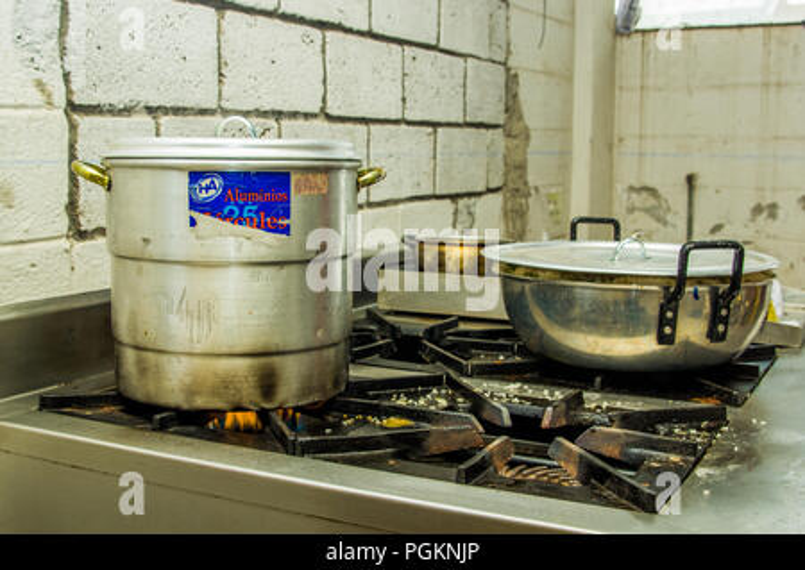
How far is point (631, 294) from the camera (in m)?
1.056
